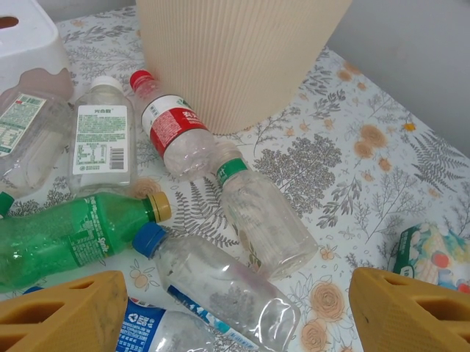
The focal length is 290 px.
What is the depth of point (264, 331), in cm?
24.0
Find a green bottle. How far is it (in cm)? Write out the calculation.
Pixel: (77, 232)
Edge pixels: (72, 201), (88, 262)
Apparent size = √((88 - 72)² + (262 - 201)²) = 63 px
Actual size ≈ 5.6 cm
Distance from the camera = focal length · actual size / apparent size = 290 · 5.6 / 63 = 25.8 cm
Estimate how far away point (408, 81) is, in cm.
63.0
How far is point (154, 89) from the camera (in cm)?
34.2
